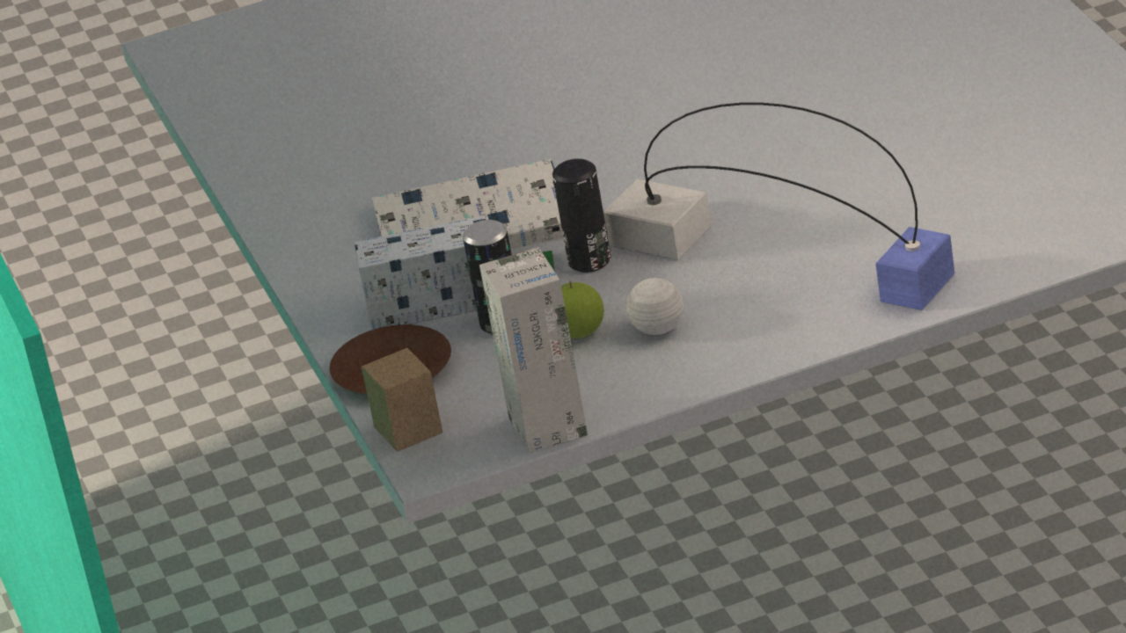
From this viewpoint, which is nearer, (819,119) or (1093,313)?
(819,119)

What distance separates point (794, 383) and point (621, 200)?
15.70 inches

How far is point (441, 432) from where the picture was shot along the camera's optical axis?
459.9 cm

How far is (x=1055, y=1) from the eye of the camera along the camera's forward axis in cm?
522.8

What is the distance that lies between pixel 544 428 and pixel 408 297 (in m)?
0.339

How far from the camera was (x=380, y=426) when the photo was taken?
460.5 centimetres

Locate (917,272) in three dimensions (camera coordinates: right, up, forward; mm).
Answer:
(410, 50, 4635)

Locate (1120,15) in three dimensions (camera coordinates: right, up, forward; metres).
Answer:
(0.921, 0.498, 6.626)

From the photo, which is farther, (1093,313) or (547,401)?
(1093,313)

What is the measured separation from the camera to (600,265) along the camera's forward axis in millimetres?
4838

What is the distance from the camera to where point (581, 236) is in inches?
189.41

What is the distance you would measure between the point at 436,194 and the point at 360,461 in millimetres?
940

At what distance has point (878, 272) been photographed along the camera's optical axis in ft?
15.310

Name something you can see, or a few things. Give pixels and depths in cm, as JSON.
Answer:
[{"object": "ball", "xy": [654, 306], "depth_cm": 466.2}, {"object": "box", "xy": [416, 274], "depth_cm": 477.0}]

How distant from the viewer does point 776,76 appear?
517.4 cm

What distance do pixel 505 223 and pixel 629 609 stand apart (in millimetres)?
763

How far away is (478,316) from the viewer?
4.760 m
